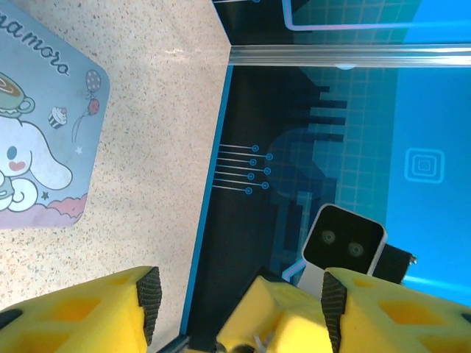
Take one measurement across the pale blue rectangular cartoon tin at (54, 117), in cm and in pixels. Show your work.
Actual size ≈ 13.1 cm
Opposite edges: (54, 34), (54, 226)
Apparent size = 226 - 34 = 192 px
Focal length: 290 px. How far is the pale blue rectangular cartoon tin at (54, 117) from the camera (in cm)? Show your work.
Distance = focal length · actual size / apparent size = 290 · 13.1 / 192 = 19.8 cm
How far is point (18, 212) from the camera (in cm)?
17.8
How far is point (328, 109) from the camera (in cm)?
70.7
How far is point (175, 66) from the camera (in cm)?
48.4
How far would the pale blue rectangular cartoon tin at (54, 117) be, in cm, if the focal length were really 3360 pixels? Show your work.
Distance = focal length · actual size / apparent size = 3360 · 13.1 / 192 = 229.2 cm
